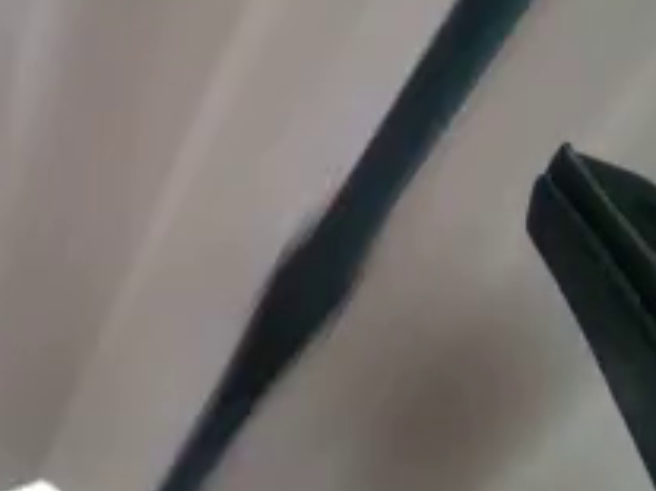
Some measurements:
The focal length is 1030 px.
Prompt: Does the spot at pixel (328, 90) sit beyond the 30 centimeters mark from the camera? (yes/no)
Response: Yes.

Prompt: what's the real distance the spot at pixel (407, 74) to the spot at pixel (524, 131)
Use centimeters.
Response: 7.3 centimeters.

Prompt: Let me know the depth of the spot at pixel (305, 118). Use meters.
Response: 0.606 meters.

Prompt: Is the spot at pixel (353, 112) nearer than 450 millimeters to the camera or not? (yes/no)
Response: No.

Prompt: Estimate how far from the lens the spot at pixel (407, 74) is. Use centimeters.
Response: 57.8 centimeters.

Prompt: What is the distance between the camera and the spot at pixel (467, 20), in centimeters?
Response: 54.9 centimeters.

